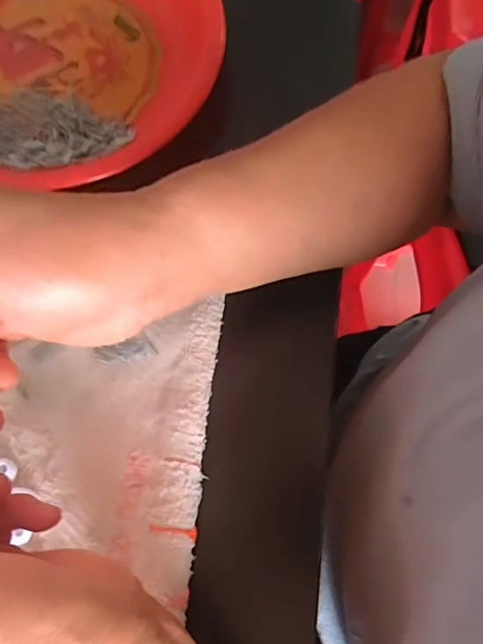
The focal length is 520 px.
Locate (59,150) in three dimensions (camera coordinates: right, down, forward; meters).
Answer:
(-0.109, -0.093, 0.361)

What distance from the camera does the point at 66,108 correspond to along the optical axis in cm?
38.8

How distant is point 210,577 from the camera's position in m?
0.420

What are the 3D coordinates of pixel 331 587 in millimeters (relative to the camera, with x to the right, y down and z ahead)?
(68, 206, 349)

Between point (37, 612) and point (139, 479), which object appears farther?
point (139, 479)

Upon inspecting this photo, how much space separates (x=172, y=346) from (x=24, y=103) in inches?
7.89

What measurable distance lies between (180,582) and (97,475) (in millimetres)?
76

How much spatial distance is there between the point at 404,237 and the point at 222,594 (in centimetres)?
32.4

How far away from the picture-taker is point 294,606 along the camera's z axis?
1.354 ft

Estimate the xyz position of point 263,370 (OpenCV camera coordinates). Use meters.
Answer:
(0.023, 0.057, 0.485)

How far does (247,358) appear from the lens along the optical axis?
482 millimetres

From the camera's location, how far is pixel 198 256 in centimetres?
23.3

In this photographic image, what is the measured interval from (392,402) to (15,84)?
326mm

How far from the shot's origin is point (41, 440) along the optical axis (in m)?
0.292

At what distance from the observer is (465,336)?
0.828 feet

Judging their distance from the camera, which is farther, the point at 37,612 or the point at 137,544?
the point at 137,544

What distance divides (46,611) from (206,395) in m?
0.156

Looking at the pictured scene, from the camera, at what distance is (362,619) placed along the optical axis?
30.5cm

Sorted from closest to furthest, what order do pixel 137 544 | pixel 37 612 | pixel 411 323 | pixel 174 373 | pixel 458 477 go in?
pixel 37 612, pixel 458 477, pixel 137 544, pixel 174 373, pixel 411 323

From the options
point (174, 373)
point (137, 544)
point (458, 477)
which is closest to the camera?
point (458, 477)

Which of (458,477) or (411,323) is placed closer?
(458,477)

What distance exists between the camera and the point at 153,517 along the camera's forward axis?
261 mm
